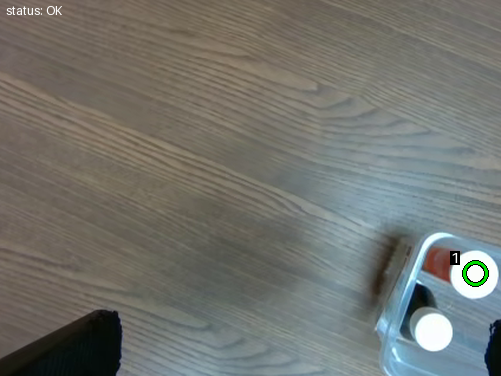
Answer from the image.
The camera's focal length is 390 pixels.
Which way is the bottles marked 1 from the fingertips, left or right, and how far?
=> 4.9 inches to the right
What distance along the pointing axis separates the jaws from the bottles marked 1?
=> 6.1 inches
